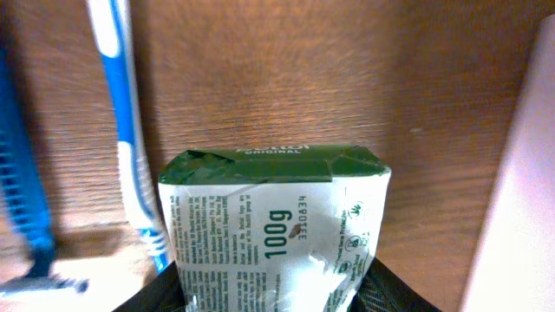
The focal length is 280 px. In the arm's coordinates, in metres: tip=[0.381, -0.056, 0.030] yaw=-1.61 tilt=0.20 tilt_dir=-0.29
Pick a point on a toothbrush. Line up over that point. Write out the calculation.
Toothbrush: pixel (140, 217)
Spot straight below the gripper: (272, 208)
Gap right in the image ≈ -0.055 m
Gap up in the image ≈ 0.003 m
Image right, in the arm's axes = (cos(yaw), sin(yaw)) = (cos(-1.61), sin(-1.61)) = (-0.039, -0.999)
Image up, in the arm's axes = (-sin(yaw), cos(yaw)) = (0.999, -0.039)
Move = gap right × image right + gap up × image up = -0.055 × (-0.039, -0.999) + 0.003 × (0.999, -0.039) = (0.005, 0.055) m
Goal = tip + move = (0.381, -0.056) + (0.005, 0.055) = (0.386, -0.001) m
Length of the move = √(0.005² + 0.055²) = 0.055 m
Lined up to begin with (within 0.02 m)? 0.055 ≥ 0.02, so no
